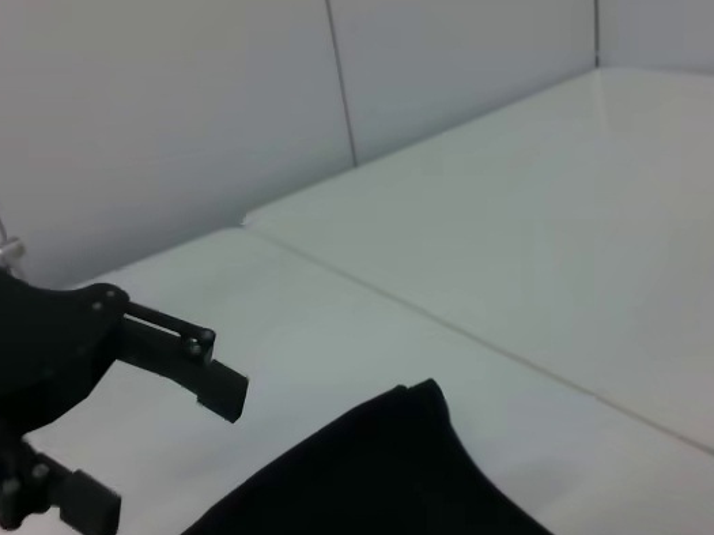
Which is farther out, the spot at pixel (x=355, y=210) or the spot at pixel (x=378, y=345)?
=> The spot at pixel (x=355, y=210) is deeper.
How far is the spot at pixel (x=378, y=345) away from the spot at pixel (x=498, y=508)?
=> Roughly 19.6 cm.
Which one's further back, the spot at pixel (x=180, y=83) or the spot at pixel (x=498, y=508)?
=> The spot at pixel (x=180, y=83) sits farther back.
Now find how far the spot at pixel (x=355, y=210) is from the spot at pixel (x=180, y=83).
=> Roughly 22.3 cm.
How far from the camera would you say the spot at pixel (x=312, y=505) is?
=> About 44.5 cm.
What's the camera's distance to the spot at pixel (x=143, y=89)?
=> Depth: 83.8 cm.
does the spot at pixel (x=645, y=37) sit further than 50 cm away from the lens
Answer yes or no.
=> Yes
Between the spot at pixel (x=312, y=505) and the spot at pixel (x=143, y=89), what's the distance?
=> It comes to 53.5 cm.
